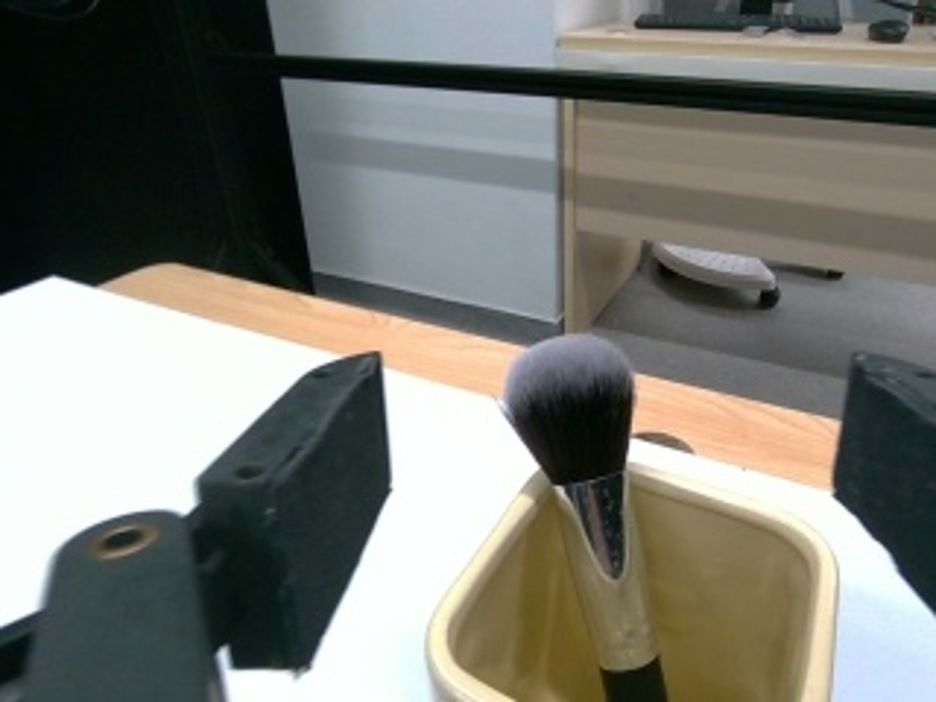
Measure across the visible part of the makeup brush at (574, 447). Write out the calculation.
Real size ≈ 8.4 cm
Opposite edges: (563, 338), (594, 646)
Size in pixels = √((594 - 563)² + (646 - 338)²) = 310 px
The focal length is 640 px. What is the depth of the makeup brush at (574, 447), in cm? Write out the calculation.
Depth = focal length · real size / size in pixels = 640 · 8.4 / 310 = 17.3 cm
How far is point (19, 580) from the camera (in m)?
0.281
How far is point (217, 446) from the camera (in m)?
0.362
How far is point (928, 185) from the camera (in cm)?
113.1
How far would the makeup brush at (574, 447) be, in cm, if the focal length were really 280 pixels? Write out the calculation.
Depth = focal length · real size / size in pixels = 280 · 8.4 / 310 = 7.6 cm
